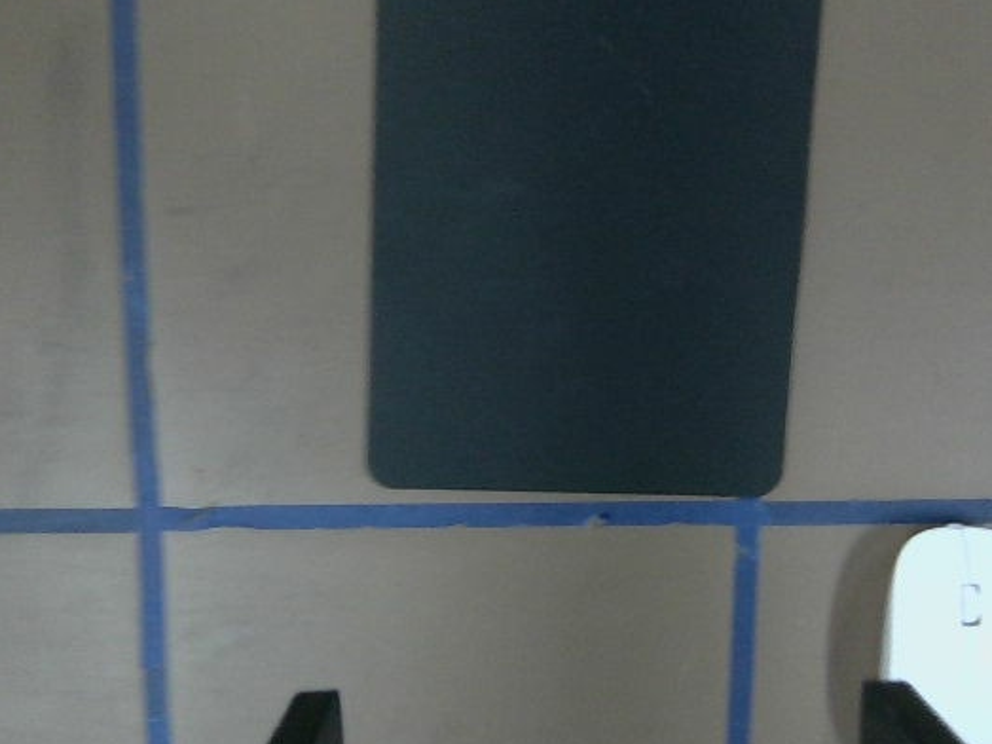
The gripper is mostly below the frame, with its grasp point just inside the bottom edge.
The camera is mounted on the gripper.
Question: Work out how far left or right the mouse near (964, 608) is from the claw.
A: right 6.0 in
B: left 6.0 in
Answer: A

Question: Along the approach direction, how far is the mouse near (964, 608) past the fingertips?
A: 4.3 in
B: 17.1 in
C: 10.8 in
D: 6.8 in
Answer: D

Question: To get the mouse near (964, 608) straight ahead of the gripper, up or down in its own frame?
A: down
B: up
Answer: A

